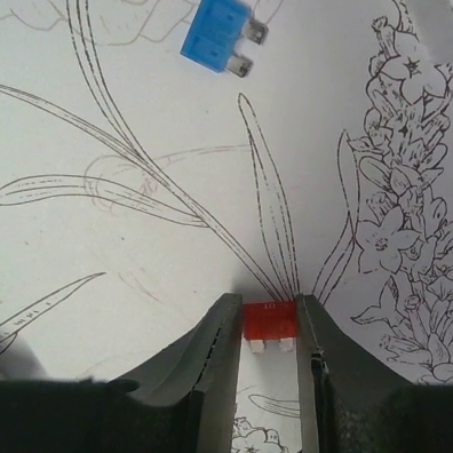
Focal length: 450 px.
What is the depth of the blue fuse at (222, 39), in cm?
12.0
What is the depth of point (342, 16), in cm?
12.5
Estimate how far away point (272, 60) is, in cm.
12.8
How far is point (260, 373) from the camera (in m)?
0.162
